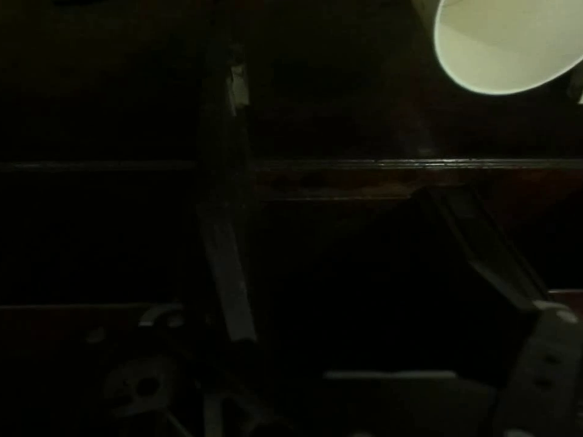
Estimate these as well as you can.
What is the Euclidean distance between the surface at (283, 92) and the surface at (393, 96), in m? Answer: Roughly 0.085 meters in a straight line.
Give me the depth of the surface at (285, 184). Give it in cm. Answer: Maybe 39.1 centimeters.
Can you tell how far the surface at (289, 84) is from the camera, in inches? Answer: Depth: 13.2 inches.
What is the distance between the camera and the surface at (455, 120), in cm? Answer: Roughly 37.2 centimeters.
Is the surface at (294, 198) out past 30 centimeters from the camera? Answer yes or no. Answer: Yes.
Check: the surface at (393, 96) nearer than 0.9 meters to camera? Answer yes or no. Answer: Yes.
